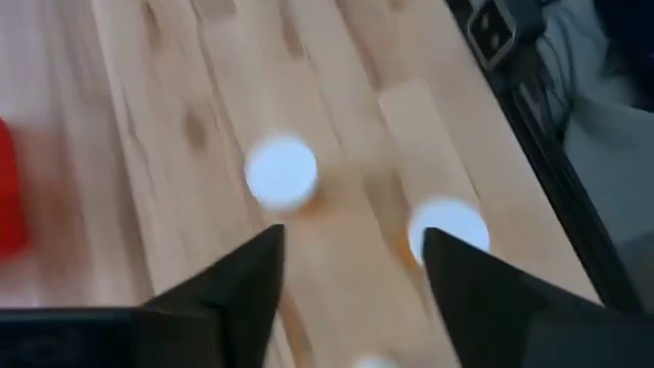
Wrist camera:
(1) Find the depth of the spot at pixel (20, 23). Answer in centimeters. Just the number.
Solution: 32
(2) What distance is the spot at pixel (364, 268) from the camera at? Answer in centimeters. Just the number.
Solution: 25
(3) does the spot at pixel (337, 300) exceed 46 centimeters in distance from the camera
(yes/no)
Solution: no
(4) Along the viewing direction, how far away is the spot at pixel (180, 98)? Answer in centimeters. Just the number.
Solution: 29
